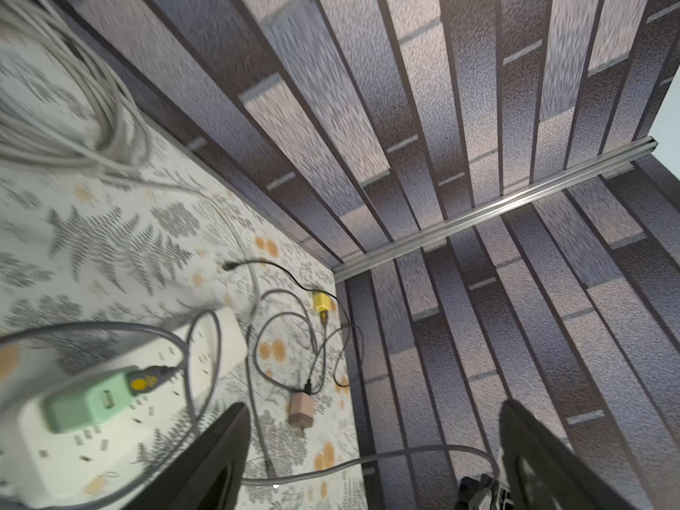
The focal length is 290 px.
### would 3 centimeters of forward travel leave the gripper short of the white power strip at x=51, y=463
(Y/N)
Y

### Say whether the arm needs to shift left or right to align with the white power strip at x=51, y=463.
Left

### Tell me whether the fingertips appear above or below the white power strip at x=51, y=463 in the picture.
Above

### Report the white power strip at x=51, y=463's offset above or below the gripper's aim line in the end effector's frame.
Down by 13.3 centimeters

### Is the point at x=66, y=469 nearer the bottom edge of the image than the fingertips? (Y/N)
Y

